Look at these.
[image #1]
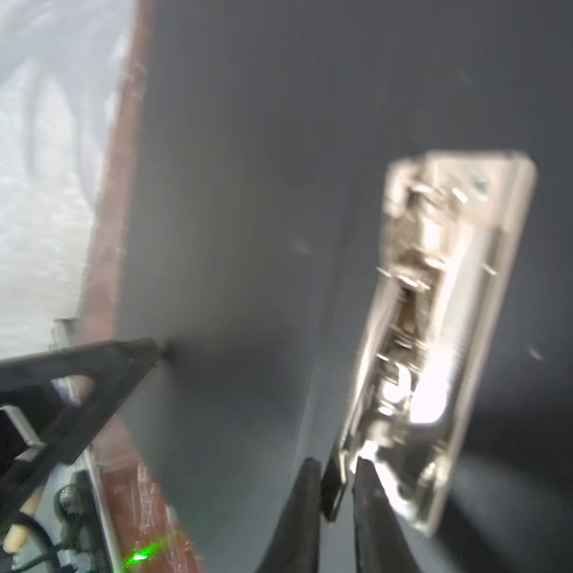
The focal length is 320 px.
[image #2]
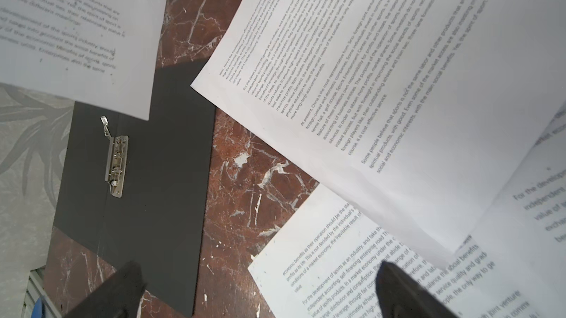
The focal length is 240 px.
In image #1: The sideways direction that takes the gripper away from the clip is left.
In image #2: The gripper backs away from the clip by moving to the right.
